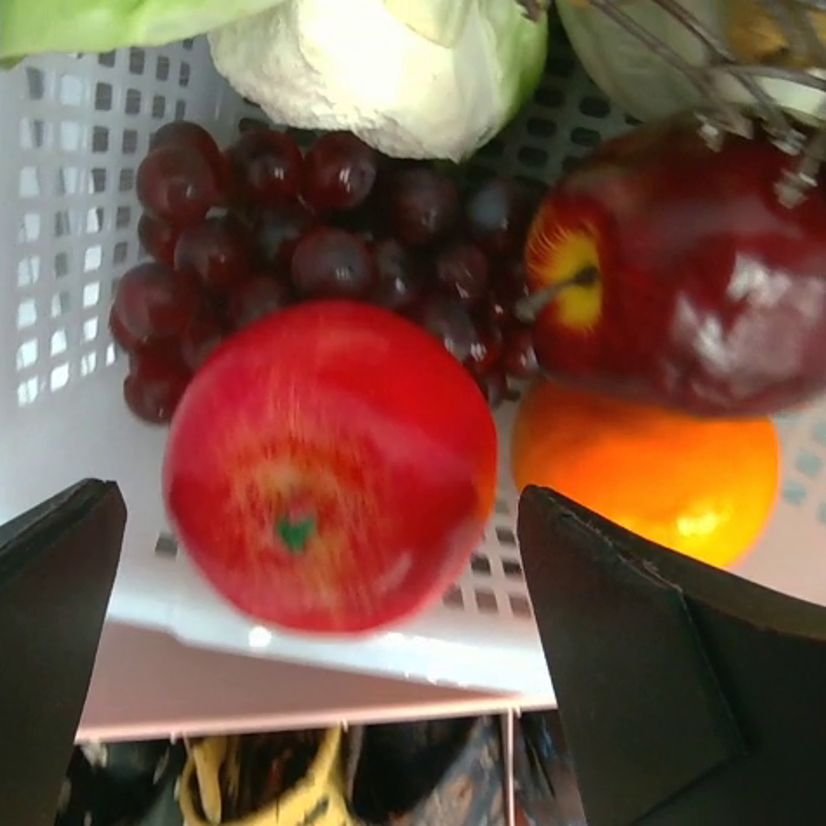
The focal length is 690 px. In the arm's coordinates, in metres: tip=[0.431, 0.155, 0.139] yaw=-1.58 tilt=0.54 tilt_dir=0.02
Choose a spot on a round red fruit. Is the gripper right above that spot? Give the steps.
Round red fruit: at (329, 487)
Where the gripper would land: (318, 496)
Offset right in the picture ≈ 0.003 m
Offset up in the picture ≈ 0.009 m
Picture right, in the arm's axes = (cos(yaw), sin(yaw)) = (cos(-1.58), sin(-1.58)) = (-0.009, -1.000)
Picture up, in the arm's axes = (-sin(yaw), cos(yaw)) = (1.000, -0.009)
Move = offset right × picture right + offset up × picture up = 0.003 × (-0.009, -1.000) + 0.009 × (1.000, -0.009) = (0.009, -0.003) m
Goal = tip + move = (0.431, 0.155) + (0.009, -0.003) = (0.440, 0.152) m
Length of the move = √(0.009² + (-0.003)²) = 0.009 m
Lined up (within 0.02 m)? 0.009 < 0.02, so yes
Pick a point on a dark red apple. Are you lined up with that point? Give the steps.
Dark red apple: at (698, 270)
Where the gripper would land: (318, 496)
Offset right in the picture ≈ 0.075 m
Offset up in the picture ≈ 0.049 m
Picture right, in the arm's axes = (cos(yaw), sin(yaw)) = (cos(-1.58), sin(-1.58)) = (-0.009, -1.000)
Picture up, in the arm's axes = (-sin(yaw), cos(yaw)) = (1.000, -0.009)
Move = offset right × picture right + offset up × picture up = 0.075 × (-0.009, -1.000) + 0.049 × (1.000, -0.009) = (0.048, -0.075) m
Goal = tip + move = (0.431, 0.155) + (0.048, -0.075) = (0.479, 0.080) m
Length of the move = √(0.048² + (-0.075)²) = 0.089 m
Lined up (within 0.02 m)? 0.089 ≥ 0.02, so no
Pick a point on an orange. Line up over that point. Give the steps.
Orange: at (646, 479)
Where the gripper would land: (318, 496)
Offset right in the picture ≈ 0.089 m
Offset up in the picture ≈ -0.013 m (as if seen from straight overhead; perspective puts the point's pixel above the landing spot)
Picture right, in the arm's axes = (cos(yaw), sin(yaw)) = (cos(-1.58), sin(-1.58)) = (-0.009, -1.000)
Picture up, in the arm's axes = (-sin(yaw), cos(yaw)) = (1.000, -0.009)
Move = offset right × picture right + offset up × picture up = 0.089 × (-0.009, -1.000) + (-0.013) × (1.000, -0.009) = (-0.014, -0.089) m
Goal = tip + move = (0.431, 0.155) + (-0.014, -0.089) = (0.417, 0.066) m
Length of the move = √((-0.014)² + (-0.089)²) = 0.090 m
Lined up before the move (within 0.02 m)? 0.090 ≥ 0.02, so no
